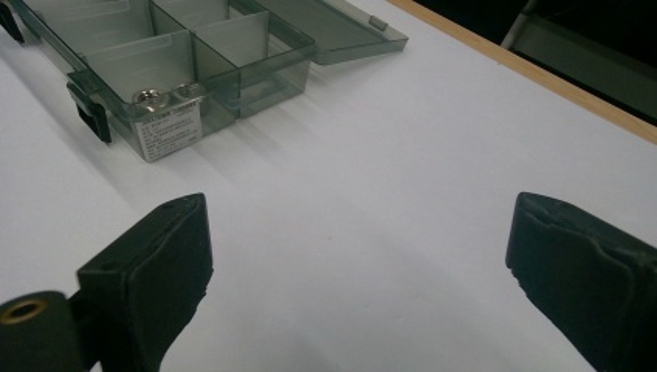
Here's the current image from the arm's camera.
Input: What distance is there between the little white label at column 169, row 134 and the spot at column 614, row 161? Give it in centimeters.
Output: 34.6 centimeters
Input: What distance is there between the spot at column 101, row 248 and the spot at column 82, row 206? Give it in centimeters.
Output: 2.7 centimeters
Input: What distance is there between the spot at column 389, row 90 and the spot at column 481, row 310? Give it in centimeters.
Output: 18.5 centimeters
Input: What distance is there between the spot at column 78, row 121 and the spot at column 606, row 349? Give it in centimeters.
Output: 24.7 centimeters
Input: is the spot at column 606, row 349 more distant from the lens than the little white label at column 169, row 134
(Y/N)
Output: N
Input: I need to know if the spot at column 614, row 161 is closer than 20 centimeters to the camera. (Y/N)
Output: N
